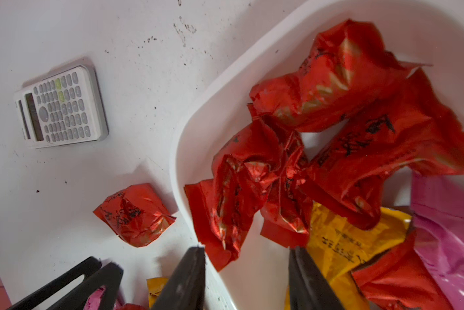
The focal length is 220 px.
In the photo, the red sachet at pixel 348,74 is found to the right of the gripper.
The distance from the fingertips to the crinkled red foil tea bag at pixel 256,163 is 2.0 in.
The gripper's remaining advance to be level with the red sachet at pixel 348,74 is 1.7 in.
Seen from the hand camera, aiming at the red sachet at pixel 348,74 calls for a shift up.
